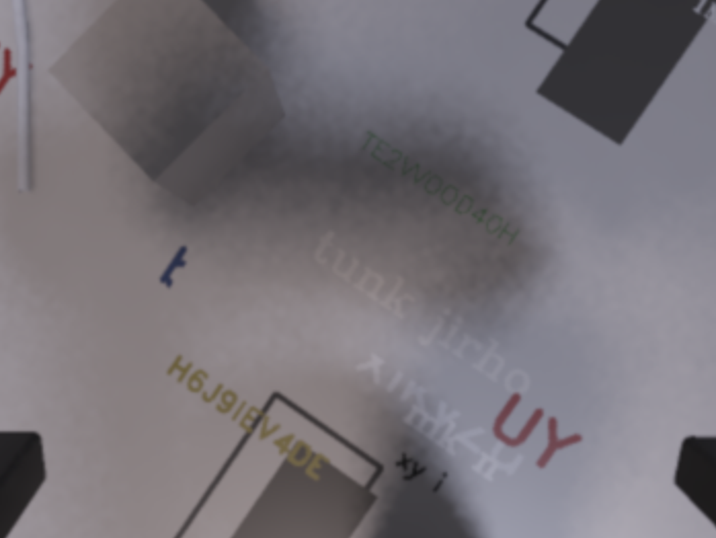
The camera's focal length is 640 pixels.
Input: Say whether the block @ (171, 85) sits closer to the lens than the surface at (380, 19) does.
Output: Yes.
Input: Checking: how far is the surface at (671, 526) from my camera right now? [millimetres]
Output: 172 millimetres.
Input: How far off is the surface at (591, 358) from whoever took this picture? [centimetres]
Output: 17.5 centimetres.
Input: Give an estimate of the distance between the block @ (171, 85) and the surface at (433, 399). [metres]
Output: 0.104 metres.
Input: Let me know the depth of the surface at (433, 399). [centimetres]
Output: 17.4 centimetres.
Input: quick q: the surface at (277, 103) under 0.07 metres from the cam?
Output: No.
